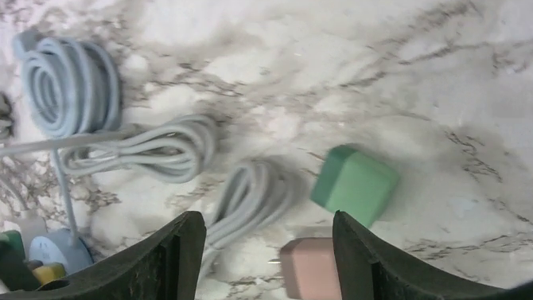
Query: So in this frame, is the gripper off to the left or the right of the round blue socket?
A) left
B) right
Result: B)
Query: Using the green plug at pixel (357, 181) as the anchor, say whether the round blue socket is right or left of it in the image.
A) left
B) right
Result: A)
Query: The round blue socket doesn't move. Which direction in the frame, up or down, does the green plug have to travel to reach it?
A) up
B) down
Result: B)
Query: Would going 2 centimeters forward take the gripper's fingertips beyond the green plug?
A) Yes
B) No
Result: B)
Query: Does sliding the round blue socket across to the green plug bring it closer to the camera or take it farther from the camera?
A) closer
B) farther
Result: A)
